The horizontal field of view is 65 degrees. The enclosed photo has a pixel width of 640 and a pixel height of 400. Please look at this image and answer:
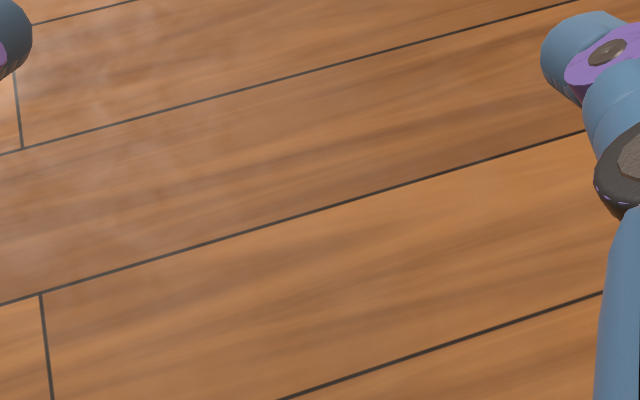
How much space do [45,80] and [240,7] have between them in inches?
6.36

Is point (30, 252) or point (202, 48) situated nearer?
point (30, 252)

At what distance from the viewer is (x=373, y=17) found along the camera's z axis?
40.7 centimetres

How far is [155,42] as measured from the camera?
400mm

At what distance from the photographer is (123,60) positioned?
39.4 centimetres

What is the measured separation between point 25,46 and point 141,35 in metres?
0.30

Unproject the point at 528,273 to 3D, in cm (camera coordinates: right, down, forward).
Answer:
(13.8, 4.9, 33.4)

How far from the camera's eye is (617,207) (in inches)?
3.12

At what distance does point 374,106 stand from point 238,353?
0.656ft

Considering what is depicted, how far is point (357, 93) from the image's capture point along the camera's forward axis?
38.2 centimetres

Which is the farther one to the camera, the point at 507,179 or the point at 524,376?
the point at 507,179

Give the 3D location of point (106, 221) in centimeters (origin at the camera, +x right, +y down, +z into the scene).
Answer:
(-14.7, 1.5, 34.8)

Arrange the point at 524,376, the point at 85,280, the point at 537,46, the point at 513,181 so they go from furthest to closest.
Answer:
the point at 537,46, the point at 513,181, the point at 85,280, the point at 524,376

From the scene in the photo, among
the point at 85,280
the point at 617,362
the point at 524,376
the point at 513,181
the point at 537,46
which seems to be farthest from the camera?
the point at 537,46

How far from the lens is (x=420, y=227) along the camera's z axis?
34.5 centimetres

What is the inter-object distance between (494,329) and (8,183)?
1.138 ft

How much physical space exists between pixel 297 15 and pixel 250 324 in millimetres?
246

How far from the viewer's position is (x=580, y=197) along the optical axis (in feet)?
1.16

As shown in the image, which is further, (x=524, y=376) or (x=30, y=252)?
(x=30, y=252)

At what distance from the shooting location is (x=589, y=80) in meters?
0.11

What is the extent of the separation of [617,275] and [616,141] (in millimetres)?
29

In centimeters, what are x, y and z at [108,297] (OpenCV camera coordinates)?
(-13.8, 6.4, 32.9)

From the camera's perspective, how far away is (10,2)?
0.13m
